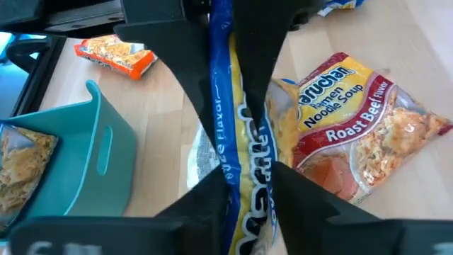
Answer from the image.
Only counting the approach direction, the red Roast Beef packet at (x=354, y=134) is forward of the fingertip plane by 0.074 meters.
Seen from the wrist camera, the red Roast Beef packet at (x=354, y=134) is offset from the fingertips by 0.090 meters right.
